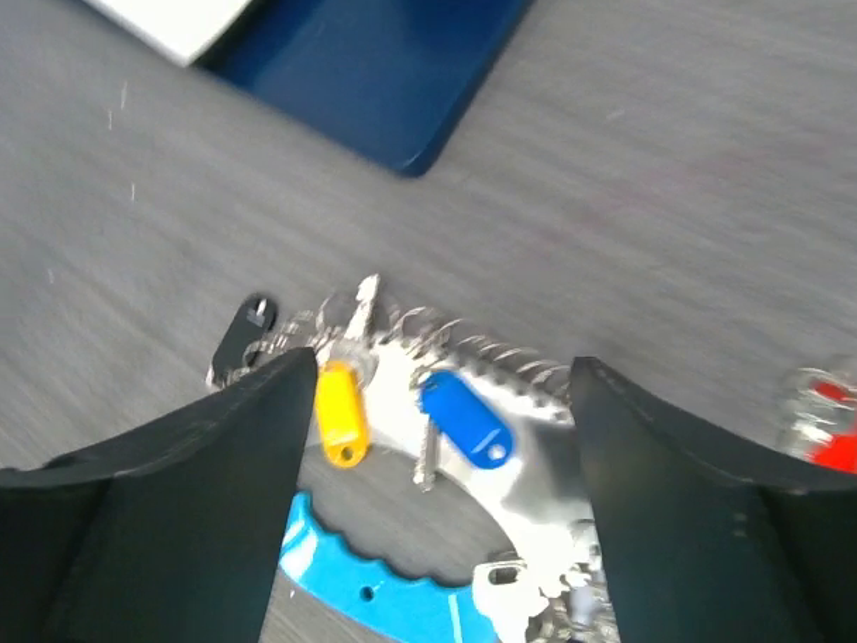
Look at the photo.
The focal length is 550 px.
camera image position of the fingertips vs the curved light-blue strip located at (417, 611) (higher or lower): Higher.
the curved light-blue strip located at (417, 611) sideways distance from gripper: Left by 1.1 cm.
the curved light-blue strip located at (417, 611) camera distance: 23.0 cm.
